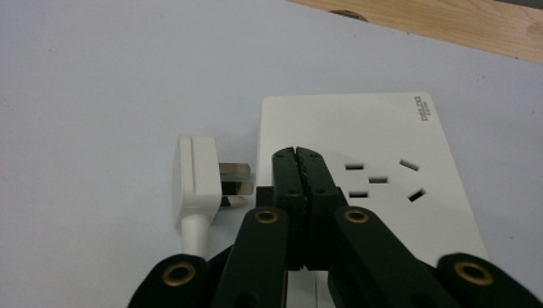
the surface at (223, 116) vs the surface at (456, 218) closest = surface at (456, 218)
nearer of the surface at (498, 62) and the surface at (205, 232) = surface at (205, 232)
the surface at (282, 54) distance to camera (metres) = 0.194
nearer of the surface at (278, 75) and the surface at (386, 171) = surface at (386, 171)
